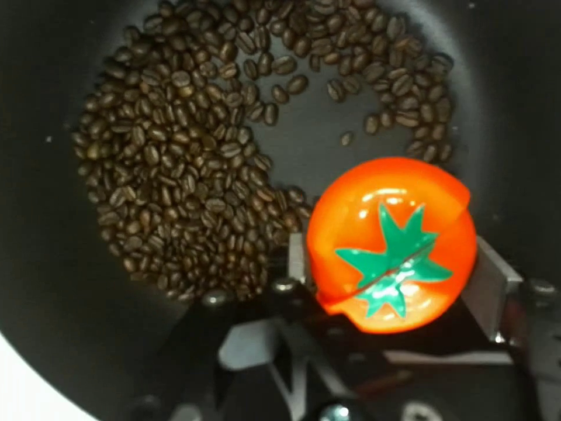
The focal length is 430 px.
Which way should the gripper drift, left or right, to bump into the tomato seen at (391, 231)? right
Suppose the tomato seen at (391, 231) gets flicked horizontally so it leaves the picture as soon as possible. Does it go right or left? right
